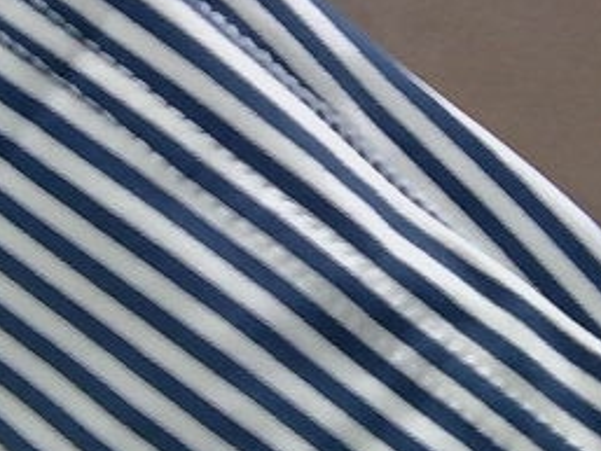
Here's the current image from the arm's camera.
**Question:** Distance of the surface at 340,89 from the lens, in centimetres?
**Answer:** The depth is 15.3 cm.

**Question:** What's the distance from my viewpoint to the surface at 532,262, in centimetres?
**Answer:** About 15.3 cm.

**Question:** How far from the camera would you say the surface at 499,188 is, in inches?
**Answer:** It's roughly 6.1 in from the lens.

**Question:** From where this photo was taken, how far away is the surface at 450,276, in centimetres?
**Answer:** It's 15.0 cm away.

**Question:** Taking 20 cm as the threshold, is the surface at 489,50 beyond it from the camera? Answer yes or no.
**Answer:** no

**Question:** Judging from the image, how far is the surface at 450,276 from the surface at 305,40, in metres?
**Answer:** Close to 0.039 m.

